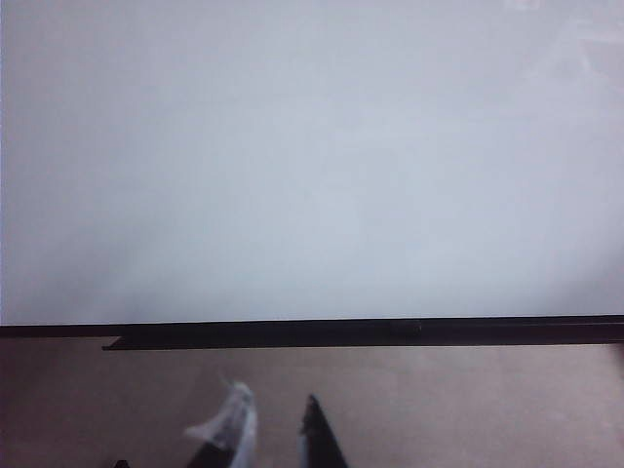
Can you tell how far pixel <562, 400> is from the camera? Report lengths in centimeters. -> 121.8 centimeters
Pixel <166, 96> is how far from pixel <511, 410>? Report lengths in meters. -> 1.203 meters
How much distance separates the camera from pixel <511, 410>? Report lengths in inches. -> 47.4 inches
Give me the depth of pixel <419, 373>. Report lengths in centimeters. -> 134.9 centimeters
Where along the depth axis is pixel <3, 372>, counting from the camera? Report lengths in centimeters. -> 137.5 centimeters
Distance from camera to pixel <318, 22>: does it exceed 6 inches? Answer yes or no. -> yes
